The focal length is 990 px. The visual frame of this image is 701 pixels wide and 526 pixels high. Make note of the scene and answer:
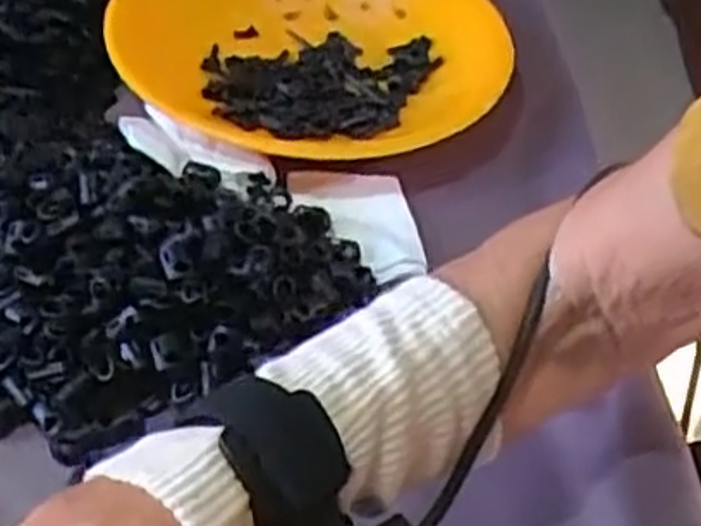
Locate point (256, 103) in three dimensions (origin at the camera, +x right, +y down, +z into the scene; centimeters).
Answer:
(-5.7, -9.5, 59.7)

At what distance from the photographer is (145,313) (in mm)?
453

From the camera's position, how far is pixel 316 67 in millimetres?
639

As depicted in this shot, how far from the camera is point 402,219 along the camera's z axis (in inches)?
21.67

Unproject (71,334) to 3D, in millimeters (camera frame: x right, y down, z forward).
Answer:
(-131, 33, 451)

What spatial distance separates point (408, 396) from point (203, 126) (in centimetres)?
27.7

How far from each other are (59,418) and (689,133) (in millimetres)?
282

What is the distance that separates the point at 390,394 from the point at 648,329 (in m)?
0.10

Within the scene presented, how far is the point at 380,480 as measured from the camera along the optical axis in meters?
0.33

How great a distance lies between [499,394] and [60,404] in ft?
0.66

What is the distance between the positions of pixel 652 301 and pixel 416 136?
248 millimetres

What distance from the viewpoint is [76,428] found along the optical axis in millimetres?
429

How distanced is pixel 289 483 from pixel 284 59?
408 mm

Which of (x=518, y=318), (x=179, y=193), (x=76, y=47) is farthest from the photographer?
(x=76, y=47)

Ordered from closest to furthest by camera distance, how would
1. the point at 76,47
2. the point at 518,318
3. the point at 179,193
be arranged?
the point at 518,318
the point at 179,193
the point at 76,47

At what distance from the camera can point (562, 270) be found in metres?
0.34

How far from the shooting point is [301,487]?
29.3cm

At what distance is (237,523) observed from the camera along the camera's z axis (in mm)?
279

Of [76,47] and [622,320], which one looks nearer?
[622,320]

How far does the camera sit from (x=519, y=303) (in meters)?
0.34

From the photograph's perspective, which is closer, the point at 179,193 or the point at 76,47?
the point at 179,193

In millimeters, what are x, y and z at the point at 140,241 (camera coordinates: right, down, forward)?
(-104, -11, 480)
